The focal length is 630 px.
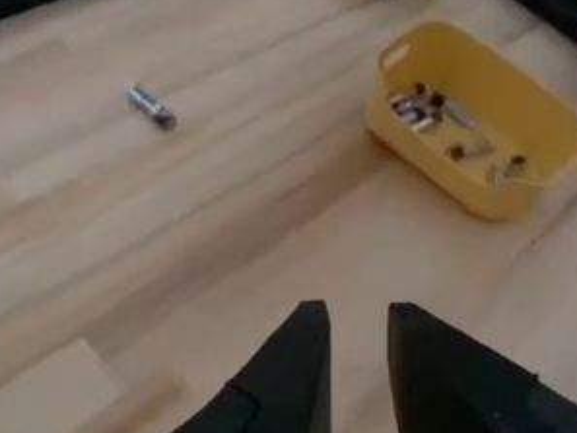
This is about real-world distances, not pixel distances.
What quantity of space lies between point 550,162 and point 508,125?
0.150 ft

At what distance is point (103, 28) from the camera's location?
49.4cm

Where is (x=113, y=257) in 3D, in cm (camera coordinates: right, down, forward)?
(-10.6, 2.5, 38.4)

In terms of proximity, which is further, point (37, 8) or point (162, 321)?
point (37, 8)

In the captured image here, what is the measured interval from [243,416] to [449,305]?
0.365 meters

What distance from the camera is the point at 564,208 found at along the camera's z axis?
48.3 cm

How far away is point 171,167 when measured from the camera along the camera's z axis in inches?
16.95

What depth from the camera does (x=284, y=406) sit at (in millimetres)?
68

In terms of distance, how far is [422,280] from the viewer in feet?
1.373

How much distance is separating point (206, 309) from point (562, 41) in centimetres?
45.9

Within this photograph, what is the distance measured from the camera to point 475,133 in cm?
50.6

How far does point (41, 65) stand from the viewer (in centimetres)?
45.9

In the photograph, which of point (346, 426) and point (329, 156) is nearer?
point (346, 426)

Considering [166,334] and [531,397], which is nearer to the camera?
[531,397]

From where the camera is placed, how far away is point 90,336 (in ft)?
1.157

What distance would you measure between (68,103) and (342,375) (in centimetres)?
26.5

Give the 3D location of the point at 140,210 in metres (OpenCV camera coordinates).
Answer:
(-0.094, -0.004, 0.406)

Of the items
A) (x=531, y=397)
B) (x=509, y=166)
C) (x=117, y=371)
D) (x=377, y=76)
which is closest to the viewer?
(x=531, y=397)

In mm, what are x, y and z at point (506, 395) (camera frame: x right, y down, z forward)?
(25, 20, 70)

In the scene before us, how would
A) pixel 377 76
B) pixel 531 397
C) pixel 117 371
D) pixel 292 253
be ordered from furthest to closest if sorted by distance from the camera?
pixel 377 76 > pixel 292 253 > pixel 117 371 > pixel 531 397

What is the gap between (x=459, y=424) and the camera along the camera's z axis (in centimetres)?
7.3

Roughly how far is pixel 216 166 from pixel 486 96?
22.9cm

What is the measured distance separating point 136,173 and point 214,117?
0.254 ft
